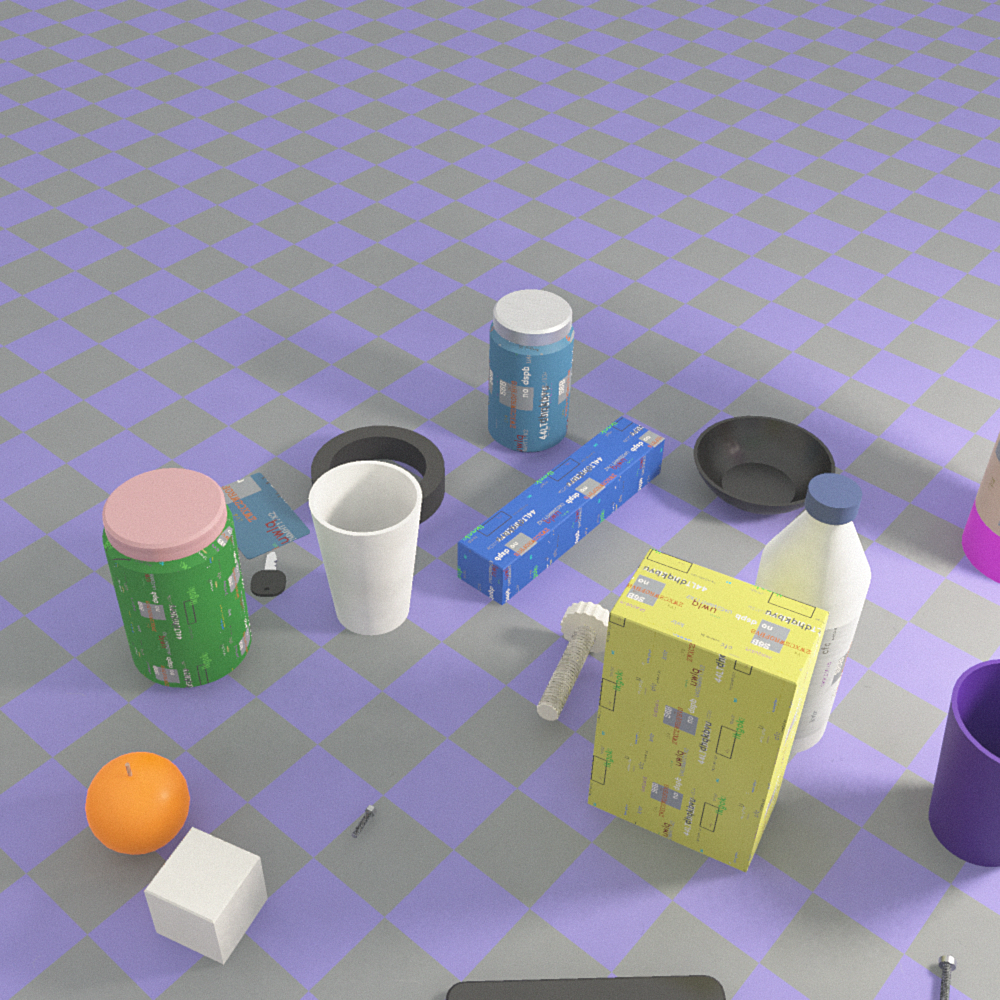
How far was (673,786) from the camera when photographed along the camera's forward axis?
2.449ft

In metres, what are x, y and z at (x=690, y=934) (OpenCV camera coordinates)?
(0.110, 0.250, 0.734)

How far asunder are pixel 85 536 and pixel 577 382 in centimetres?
43.6

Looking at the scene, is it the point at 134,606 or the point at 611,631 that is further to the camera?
the point at 134,606

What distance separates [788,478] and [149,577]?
516mm

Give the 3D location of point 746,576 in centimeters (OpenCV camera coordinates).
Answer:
(18.4, 5.7, 95.2)

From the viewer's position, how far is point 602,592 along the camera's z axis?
3.073ft

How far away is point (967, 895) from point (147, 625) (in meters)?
0.529

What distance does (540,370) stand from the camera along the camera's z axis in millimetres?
993

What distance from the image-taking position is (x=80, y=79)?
1577 mm

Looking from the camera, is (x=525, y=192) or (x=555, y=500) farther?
(x=525, y=192)

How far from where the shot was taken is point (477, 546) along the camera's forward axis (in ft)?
3.005

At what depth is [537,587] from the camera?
3.081 feet

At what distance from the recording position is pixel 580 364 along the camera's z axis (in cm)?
115.0

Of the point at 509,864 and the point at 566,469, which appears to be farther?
the point at 566,469

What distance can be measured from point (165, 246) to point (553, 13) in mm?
762

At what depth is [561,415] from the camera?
3.404ft
